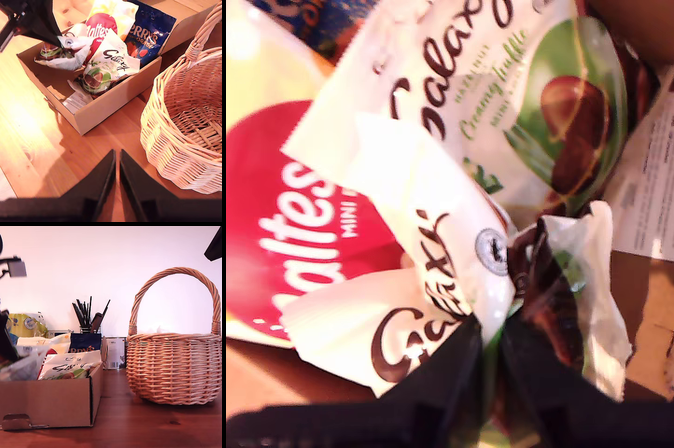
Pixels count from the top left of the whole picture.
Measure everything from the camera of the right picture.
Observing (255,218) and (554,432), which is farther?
(255,218)

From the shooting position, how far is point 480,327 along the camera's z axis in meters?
0.116

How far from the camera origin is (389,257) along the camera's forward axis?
179 mm

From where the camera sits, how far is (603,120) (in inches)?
6.70

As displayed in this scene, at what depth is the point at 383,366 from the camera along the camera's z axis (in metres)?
0.138

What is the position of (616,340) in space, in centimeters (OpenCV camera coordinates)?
(5.0, 3.5, 12.5)

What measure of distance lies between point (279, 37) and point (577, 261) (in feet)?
0.438

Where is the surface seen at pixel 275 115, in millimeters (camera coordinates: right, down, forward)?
(-65, -41, 164)

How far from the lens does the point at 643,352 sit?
18.7 centimetres

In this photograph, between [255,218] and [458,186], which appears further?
[255,218]

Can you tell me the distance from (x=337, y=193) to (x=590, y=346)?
114 mm

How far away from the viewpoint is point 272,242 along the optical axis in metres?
0.170

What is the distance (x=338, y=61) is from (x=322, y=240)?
0.074 m

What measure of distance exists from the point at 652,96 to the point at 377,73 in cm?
11.7

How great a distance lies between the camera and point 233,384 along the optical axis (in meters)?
0.251

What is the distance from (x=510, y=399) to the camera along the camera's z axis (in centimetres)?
10.2

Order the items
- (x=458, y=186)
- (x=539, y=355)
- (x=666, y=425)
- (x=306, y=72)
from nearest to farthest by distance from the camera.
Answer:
(x=666, y=425), (x=539, y=355), (x=458, y=186), (x=306, y=72)
